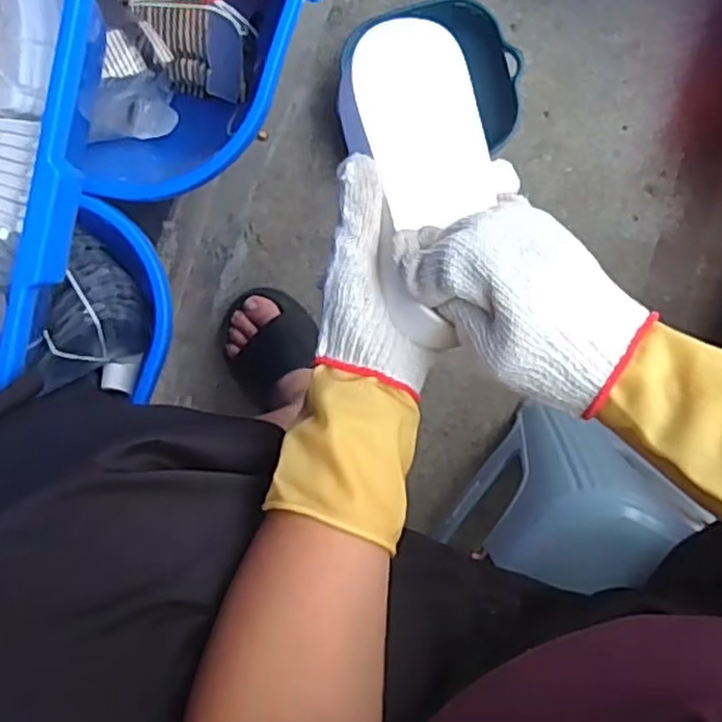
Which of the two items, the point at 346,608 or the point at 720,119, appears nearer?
the point at 346,608

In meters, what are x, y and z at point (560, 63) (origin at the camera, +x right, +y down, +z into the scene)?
(0.240, -0.357, 0.830)

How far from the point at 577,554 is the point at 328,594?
230mm

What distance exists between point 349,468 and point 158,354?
1.007ft

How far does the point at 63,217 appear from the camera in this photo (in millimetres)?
493

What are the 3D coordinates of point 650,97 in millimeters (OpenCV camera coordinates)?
(338, -308, 805)

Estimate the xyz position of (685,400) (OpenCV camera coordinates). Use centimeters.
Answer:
(16.3, 1.9, 36.0)

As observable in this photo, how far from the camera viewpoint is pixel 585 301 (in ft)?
1.258

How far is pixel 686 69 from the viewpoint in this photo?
793mm

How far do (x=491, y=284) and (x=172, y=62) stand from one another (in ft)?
1.599

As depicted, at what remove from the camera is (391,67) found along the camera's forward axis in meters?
0.491

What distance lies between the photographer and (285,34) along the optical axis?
632 millimetres

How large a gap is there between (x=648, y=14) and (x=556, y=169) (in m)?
0.211

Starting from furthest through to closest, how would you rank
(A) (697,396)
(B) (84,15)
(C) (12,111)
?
(C) (12,111) > (B) (84,15) > (A) (697,396)

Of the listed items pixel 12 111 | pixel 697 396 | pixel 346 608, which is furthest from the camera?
pixel 12 111

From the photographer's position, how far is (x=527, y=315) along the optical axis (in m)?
0.372

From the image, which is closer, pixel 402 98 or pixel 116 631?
pixel 116 631

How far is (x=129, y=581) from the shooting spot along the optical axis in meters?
0.401

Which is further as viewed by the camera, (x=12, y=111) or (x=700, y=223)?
(x=700, y=223)

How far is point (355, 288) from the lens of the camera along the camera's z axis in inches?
17.61

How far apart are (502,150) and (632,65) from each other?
0.634ft

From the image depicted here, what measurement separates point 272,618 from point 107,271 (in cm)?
41.4

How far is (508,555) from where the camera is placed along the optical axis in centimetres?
57.9
